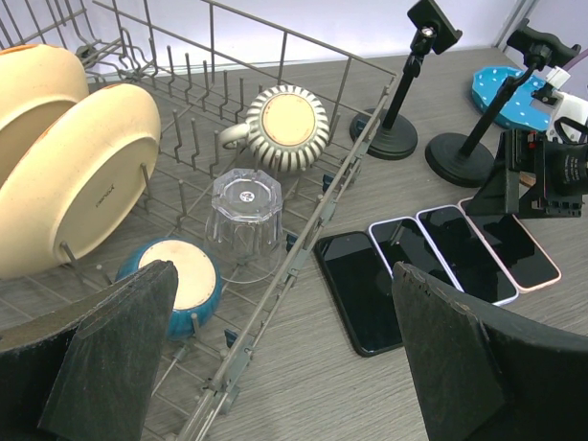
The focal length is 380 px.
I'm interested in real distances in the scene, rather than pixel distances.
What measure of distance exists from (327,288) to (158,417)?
0.216 m

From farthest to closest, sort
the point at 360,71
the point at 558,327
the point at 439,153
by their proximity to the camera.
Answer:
the point at 360,71, the point at 439,153, the point at 558,327

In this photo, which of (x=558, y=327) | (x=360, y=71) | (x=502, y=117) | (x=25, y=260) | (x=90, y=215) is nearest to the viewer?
(x=25, y=260)

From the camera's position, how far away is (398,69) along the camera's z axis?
75.0cm

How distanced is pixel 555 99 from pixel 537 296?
0.241 metres

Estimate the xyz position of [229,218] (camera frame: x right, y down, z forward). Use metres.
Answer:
(-0.055, -0.002, 0.323)

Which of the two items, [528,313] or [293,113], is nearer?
[293,113]

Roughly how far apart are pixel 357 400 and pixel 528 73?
0.426 meters

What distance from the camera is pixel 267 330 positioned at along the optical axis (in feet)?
1.308

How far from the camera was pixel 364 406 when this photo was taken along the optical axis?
0.367 meters

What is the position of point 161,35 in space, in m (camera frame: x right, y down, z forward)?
(-0.220, -0.305, 0.617)

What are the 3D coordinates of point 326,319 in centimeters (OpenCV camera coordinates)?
(3.5, 10.9, 41.5)

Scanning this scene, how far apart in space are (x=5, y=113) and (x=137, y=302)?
26.4 cm

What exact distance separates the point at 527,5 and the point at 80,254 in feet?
3.259

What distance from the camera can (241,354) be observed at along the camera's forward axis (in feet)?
0.985

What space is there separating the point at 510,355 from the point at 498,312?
24 mm

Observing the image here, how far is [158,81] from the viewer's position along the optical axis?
608 millimetres

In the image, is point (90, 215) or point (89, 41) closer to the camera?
point (90, 215)

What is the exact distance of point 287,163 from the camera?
0.426m

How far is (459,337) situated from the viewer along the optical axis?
0.092 meters

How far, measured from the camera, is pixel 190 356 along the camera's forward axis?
0.368 meters

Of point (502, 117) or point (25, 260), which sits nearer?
point (25, 260)

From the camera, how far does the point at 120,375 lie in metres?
0.099
